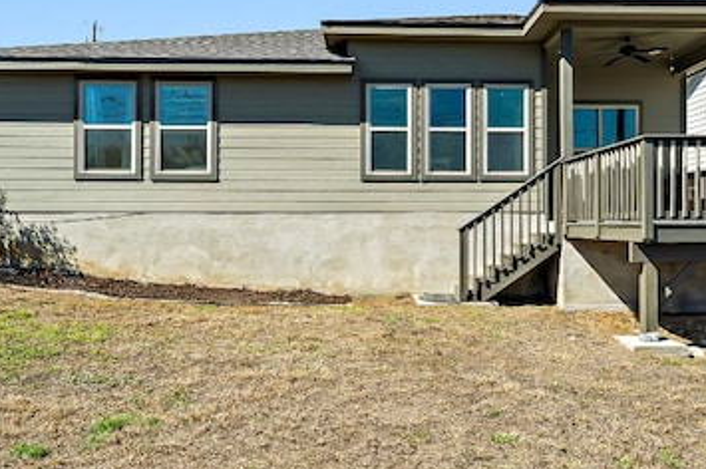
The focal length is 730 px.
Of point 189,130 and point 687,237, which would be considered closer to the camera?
point 687,237

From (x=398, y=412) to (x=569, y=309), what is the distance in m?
5.43

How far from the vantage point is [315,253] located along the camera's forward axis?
39.0 feet

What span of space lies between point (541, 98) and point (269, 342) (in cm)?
660

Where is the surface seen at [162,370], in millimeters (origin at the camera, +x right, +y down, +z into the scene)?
(-1688, 1205, 6597)

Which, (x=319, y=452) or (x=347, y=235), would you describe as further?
(x=347, y=235)

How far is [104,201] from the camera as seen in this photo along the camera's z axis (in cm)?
1200

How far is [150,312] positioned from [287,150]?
157 inches

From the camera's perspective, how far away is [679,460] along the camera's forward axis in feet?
15.5

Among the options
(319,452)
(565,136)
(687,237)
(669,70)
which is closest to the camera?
(319,452)

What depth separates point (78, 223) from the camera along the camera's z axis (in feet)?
39.4

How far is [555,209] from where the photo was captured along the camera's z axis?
1059cm

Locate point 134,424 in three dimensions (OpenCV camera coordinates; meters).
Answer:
(-1.53, 1.33, 5.23)

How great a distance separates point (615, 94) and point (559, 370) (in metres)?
7.85

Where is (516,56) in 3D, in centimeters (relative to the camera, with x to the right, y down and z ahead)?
(265, -289, 1177)

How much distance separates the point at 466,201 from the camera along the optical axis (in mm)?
11791

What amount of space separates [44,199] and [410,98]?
20.1 feet

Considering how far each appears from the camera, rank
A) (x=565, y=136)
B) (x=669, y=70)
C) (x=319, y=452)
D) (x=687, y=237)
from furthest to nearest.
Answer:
(x=669, y=70), (x=565, y=136), (x=687, y=237), (x=319, y=452)

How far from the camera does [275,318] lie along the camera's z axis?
29.6 feet

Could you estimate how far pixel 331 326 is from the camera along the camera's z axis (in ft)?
28.2

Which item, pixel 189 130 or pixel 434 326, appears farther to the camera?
pixel 189 130

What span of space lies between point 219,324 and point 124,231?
13.8 ft

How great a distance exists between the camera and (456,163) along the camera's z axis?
1186 cm
